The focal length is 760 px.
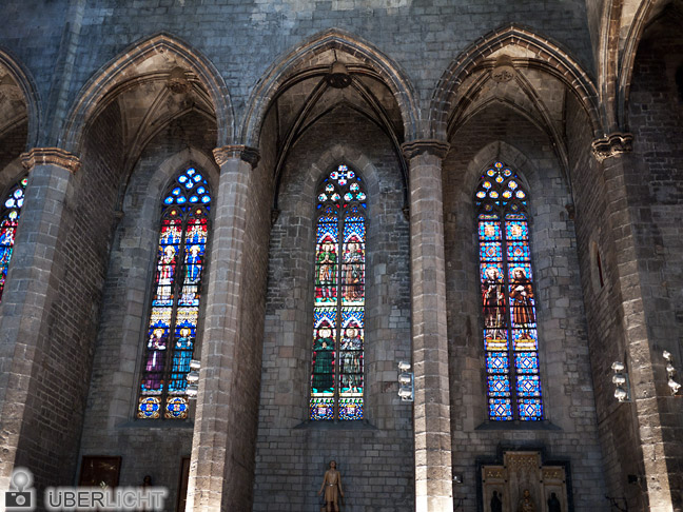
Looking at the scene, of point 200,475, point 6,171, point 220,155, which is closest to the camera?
point 200,475

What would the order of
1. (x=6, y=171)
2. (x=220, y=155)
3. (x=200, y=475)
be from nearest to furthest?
(x=200, y=475), (x=220, y=155), (x=6, y=171)

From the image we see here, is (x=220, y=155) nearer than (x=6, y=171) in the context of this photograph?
Yes

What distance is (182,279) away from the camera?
17375 mm

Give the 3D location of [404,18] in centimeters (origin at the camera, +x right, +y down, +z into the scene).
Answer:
(130, -491, 1566)

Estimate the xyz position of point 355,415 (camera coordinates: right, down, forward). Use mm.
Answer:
(300, 3372, 16016)

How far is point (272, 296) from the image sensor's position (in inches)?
664

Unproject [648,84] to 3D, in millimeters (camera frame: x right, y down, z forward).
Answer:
(6061, -3379, 14961)

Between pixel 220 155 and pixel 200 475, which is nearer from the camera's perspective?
pixel 200 475

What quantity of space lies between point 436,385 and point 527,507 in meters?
3.67

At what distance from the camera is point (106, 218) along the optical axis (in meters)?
17.2

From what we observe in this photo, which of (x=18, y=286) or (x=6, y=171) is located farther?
(x=6, y=171)

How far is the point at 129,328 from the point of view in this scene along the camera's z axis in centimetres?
1661

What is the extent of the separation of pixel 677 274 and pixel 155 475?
34.9 ft

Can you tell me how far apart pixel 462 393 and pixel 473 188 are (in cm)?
497

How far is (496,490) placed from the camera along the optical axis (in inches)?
580

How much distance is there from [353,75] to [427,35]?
2.28m

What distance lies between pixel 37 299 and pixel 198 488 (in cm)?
466

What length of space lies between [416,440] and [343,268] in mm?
5829

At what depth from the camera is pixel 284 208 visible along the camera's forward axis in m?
17.7

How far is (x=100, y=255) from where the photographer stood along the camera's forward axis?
16844 mm

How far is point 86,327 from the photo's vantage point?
16.0 meters

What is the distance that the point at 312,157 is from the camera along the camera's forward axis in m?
18.2
